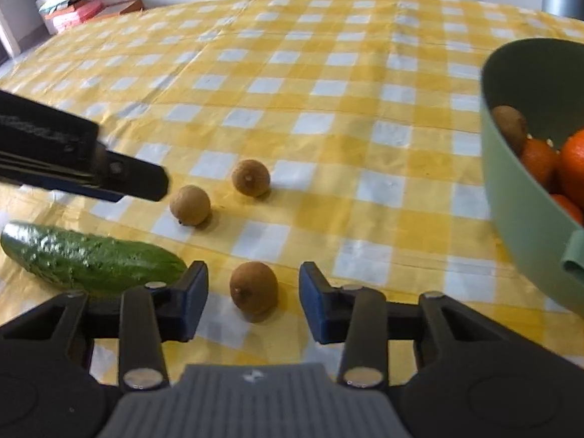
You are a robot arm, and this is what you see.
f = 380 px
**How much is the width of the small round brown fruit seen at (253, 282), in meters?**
About 0.024 meters

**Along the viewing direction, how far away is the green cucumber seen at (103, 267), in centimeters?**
About 19.2 centimeters

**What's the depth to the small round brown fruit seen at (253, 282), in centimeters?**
About 18.2 centimeters

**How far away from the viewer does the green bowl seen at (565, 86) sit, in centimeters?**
About 19.8 centimeters

